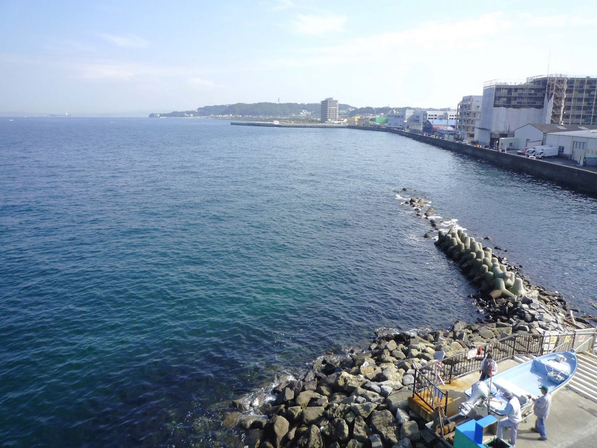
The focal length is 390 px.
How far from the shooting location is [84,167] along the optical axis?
6844cm

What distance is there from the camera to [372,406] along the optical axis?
40.3 ft

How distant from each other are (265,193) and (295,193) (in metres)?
3.85

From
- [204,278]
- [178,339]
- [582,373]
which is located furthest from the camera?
[204,278]

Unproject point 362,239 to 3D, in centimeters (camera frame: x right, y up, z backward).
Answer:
(557, -134, -3353)

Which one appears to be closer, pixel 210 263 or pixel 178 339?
pixel 178 339

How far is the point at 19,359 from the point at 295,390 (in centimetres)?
1266

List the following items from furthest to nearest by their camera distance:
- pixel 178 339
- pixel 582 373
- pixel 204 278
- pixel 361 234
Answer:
pixel 361 234, pixel 204 278, pixel 178 339, pixel 582 373

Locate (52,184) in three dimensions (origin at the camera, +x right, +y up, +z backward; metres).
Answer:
(-33.39, 5.41, -52.59)

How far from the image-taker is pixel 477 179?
6156 cm

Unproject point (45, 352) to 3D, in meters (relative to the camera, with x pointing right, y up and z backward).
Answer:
(-11.68, -5.94, -17.94)

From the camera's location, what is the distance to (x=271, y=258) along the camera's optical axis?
1137 inches

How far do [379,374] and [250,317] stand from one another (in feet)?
28.4

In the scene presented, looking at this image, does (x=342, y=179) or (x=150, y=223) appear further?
(x=342, y=179)

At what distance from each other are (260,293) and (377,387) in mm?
11659

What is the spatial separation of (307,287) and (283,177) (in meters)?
39.5

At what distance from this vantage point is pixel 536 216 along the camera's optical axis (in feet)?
133

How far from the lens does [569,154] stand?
209 feet

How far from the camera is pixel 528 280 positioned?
25.7 metres

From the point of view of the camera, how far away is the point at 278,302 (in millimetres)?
22844

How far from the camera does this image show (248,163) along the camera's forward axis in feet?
252

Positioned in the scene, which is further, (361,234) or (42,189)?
(42,189)

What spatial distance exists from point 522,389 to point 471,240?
21.0 meters
